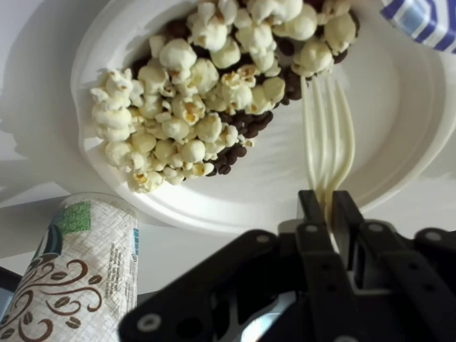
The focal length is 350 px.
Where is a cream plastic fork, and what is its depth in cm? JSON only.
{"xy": [328, 137], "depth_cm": 17.0}
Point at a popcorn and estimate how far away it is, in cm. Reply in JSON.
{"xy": [180, 124], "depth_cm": 18.1}
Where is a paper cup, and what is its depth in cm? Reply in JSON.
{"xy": [65, 280], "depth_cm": 21.1}
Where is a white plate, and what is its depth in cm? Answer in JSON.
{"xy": [241, 201], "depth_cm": 28.3}
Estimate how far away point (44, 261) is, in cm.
22.2
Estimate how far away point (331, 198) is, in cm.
16.6
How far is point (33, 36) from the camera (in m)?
0.17
